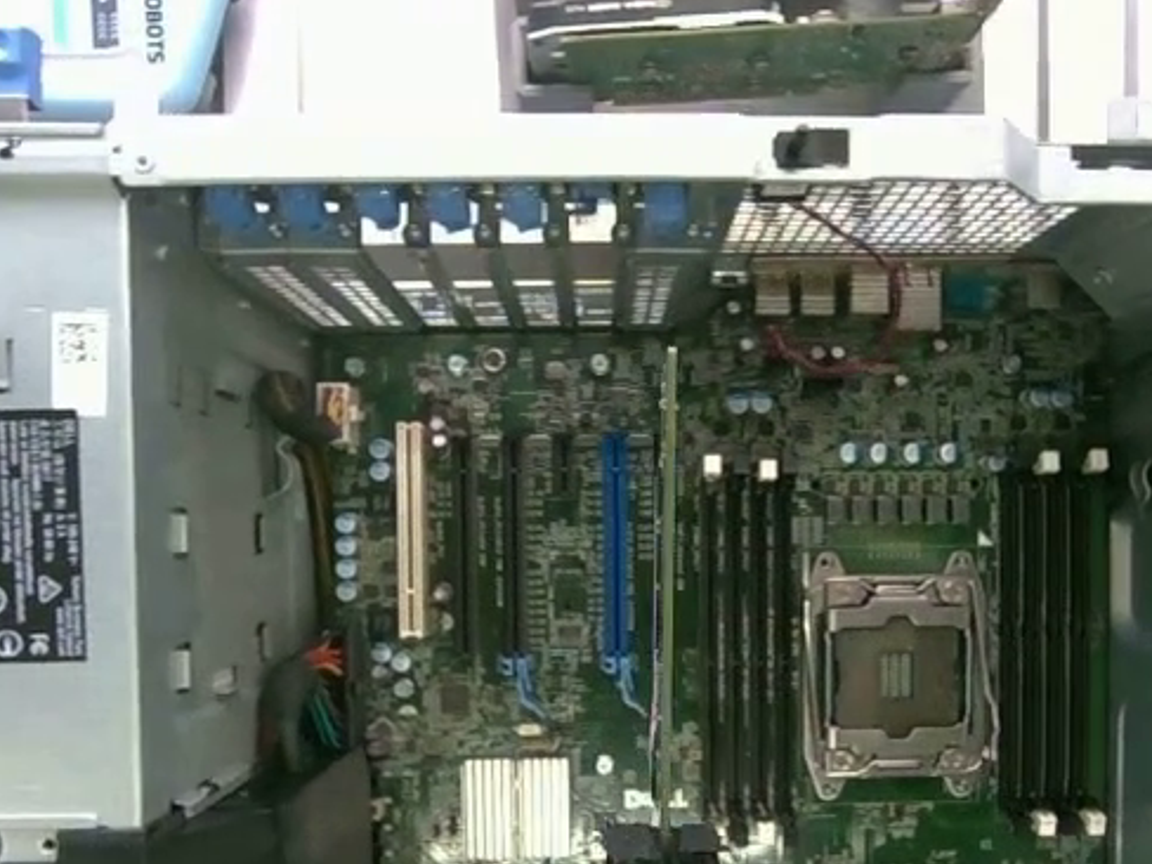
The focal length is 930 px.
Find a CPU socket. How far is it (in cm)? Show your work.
Pixel: (900, 704)
Endpoints: (900, 577), (900, 775)
Size in pixels = 775 - 577 = 198 px
True size ~ 8.2 cm
Distance from the camera = focal length * true size / size in pixels = 930 * 8.2 / 198 = 38.5 cm
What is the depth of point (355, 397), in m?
0.37
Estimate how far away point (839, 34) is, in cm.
32.5
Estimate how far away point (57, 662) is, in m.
0.24
